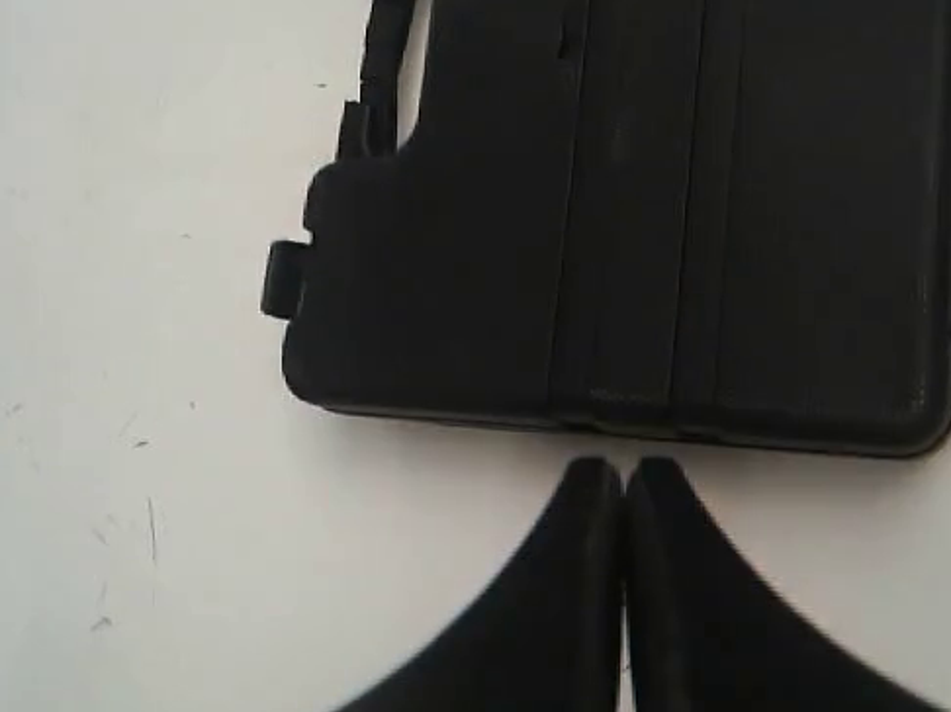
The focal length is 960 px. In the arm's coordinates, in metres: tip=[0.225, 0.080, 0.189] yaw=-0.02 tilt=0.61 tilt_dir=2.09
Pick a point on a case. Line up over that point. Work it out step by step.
Case: at (674, 210)
Where the gripper would land: (813, 517)
Error right in the image ≈ -0.033 m
Error up in the image ≈ 0.090 m
Image right, in the arm's axes = (cos(yaw), sin(yaw)) = (cos(-0.02), sin(-0.02)) = (1.000, -0.020)
Image up, in the arm's axes = (-sin(yaw), cos(yaw)) = (0.020, 1.000)
Move = error right · image right + error up · image up = -0.033 · (1.000, -0.020) + 0.090 · (0.020, 1.000) = (-0.031, 0.091) m
Target = tip + move = (0.225, 0.080) + (-0.031, 0.091) = (0.194, 0.171) m
Length of the move = √((-0.031)² + 0.091²) = 0.096 m
Lined up before the move (within 0.02 m)? 0.096 ≥ 0.02, so no
